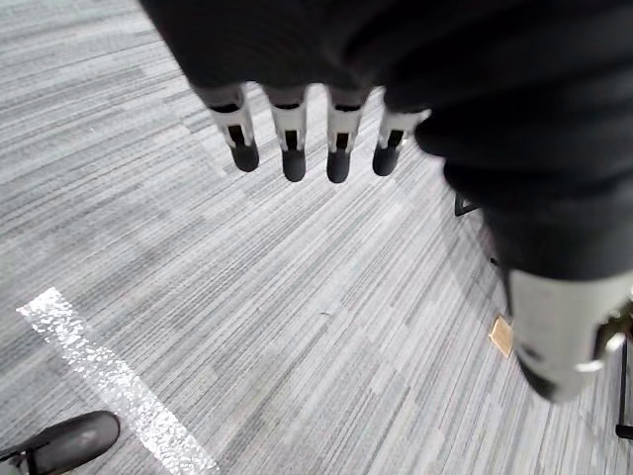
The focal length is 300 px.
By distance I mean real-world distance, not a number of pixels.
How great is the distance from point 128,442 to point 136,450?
19 millimetres

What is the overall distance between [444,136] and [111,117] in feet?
2.407

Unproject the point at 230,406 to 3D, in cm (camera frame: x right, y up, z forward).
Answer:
(-17.1, -29.0, 53.9)

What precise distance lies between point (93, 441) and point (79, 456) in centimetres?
2.3

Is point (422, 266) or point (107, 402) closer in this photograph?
point (107, 402)

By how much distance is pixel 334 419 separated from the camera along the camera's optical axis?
62.6cm

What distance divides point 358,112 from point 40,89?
71.4 cm

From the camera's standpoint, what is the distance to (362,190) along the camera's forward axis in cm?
89.3

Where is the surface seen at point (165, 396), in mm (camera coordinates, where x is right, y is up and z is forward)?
(-267, -252, 499)

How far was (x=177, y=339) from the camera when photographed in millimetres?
530

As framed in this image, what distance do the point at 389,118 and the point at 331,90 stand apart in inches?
1.19

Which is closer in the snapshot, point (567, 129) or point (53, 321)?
point (567, 129)

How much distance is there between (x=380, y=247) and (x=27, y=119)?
31.24 inches

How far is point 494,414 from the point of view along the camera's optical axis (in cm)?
87.2

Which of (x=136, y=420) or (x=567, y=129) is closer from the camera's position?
(x=567, y=129)

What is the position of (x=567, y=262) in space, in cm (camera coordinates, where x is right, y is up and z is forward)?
(5.2, -0.4, 6.5)

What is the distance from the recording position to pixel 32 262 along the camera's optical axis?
469 millimetres

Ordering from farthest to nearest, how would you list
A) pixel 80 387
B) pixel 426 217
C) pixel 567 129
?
pixel 426 217 > pixel 80 387 > pixel 567 129

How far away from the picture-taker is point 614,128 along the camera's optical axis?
47 mm

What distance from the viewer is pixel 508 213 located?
0.211 feet

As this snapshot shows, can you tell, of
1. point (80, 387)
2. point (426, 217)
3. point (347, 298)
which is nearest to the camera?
point (80, 387)

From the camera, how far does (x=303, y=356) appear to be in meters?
0.634

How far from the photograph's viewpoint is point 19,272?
45.9cm
